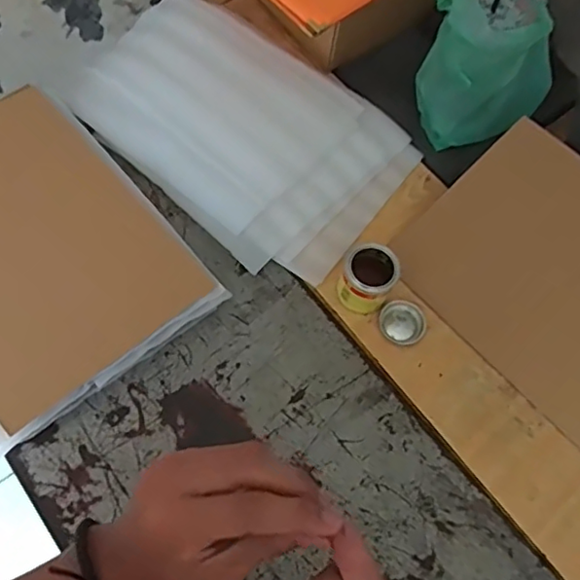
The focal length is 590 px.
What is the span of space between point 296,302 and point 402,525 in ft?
0.818

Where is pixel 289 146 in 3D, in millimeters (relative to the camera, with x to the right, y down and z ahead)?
(-1, -167, 683)

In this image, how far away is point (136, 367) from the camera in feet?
1.950

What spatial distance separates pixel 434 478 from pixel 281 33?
1.951ft

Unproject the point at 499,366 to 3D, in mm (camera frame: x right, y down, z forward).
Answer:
(221, 80, 616)

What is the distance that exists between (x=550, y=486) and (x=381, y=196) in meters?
0.358

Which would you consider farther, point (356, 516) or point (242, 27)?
point (242, 27)

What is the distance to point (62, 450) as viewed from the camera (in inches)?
21.97

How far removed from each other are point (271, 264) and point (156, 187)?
0.559 ft

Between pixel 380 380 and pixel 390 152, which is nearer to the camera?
pixel 380 380

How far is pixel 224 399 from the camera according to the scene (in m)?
0.593

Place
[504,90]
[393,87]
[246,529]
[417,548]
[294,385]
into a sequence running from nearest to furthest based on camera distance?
[246,529]
[417,548]
[294,385]
[504,90]
[393,87]

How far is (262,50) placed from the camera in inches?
28.20

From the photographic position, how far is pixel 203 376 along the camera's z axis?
1.973 feet

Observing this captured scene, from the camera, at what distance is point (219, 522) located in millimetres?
265

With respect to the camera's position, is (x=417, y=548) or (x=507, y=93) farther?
(x=507, y=93)

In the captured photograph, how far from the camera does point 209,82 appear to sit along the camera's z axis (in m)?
0.698

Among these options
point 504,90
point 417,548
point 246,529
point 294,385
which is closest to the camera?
point 246,529

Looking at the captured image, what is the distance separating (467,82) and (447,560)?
0.500 meters

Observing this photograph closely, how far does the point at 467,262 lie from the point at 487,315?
0.062 meters

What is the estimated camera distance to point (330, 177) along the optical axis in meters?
0.675

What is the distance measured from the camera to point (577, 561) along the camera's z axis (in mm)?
547

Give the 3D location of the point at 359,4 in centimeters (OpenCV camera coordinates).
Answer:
(7.8, -32.1, 66.2)
